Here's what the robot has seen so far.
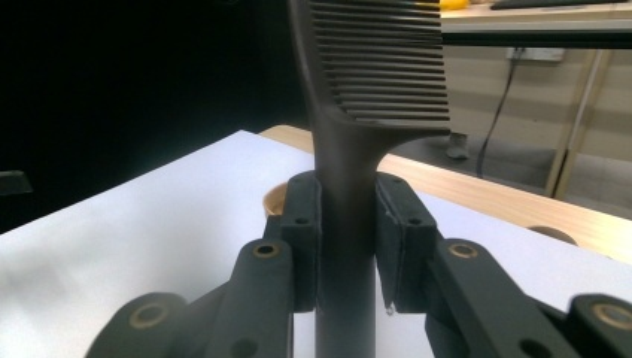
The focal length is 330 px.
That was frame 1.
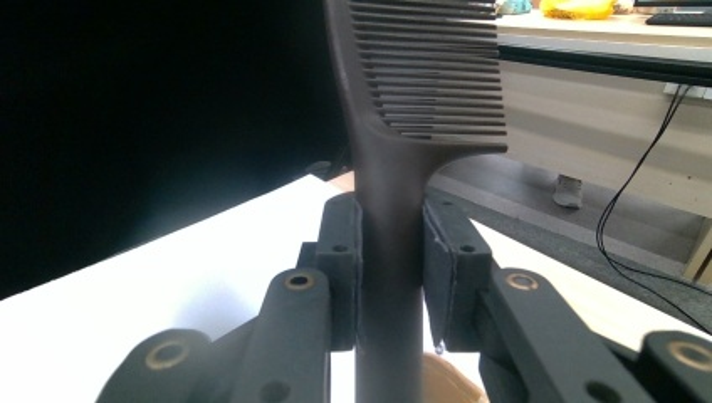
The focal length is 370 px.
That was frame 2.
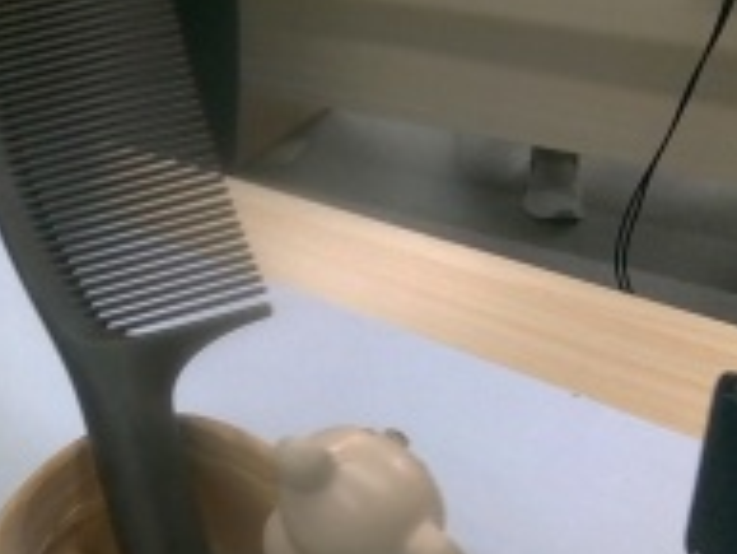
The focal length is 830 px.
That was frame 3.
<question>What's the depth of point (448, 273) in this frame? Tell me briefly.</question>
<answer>From the lens, point (448, 273) is about 40.7 cm away.</answer>
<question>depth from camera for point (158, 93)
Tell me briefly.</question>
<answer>The camera sees point (158, 93) at a depth of 18.6 cm.</answer>
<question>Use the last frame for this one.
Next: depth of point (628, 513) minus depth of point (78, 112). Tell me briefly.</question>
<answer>Taking point (78, 112) as the reference, point (628, 513) is farther away by 8.0 cm.</answer>
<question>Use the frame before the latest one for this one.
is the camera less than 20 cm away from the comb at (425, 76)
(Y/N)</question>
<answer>Y</answer>
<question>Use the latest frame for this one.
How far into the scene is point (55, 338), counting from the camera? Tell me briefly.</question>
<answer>Relative to the camera, point (55, 338) sits at a depth of 16.2 cm.</answer>
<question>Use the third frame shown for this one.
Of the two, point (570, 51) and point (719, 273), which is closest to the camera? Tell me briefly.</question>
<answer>Of point (570, 51) and point (719, 273), the shallower in depth is point (570, 51).</answer>
